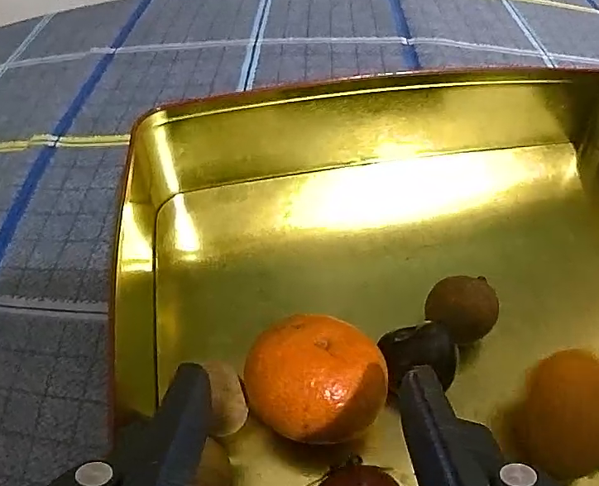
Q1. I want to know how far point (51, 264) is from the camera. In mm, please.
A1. About 208mm.

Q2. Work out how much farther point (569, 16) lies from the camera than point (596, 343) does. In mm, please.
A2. About 200mm.

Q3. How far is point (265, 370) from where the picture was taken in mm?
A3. About 138mm.

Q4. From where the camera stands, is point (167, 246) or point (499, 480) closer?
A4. Point (499, 480).

